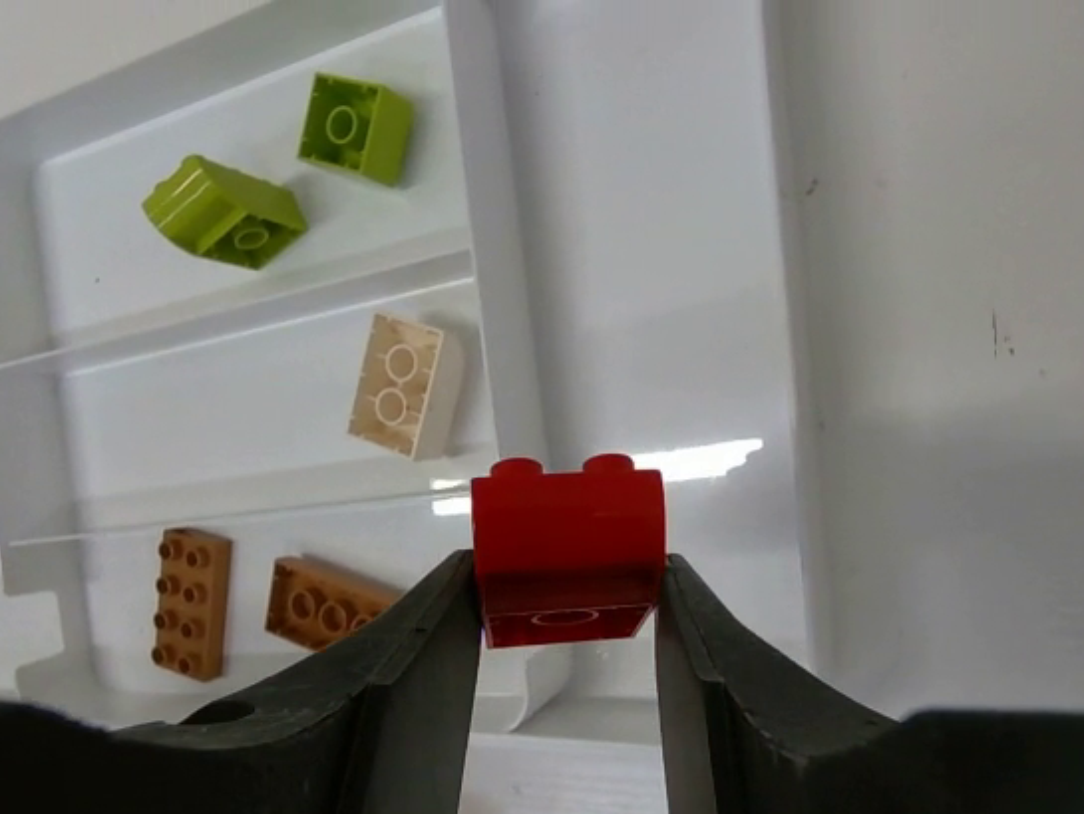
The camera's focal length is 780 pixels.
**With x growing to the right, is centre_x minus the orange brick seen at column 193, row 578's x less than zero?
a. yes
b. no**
b. no

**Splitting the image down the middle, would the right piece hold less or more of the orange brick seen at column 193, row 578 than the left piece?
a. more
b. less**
b. less

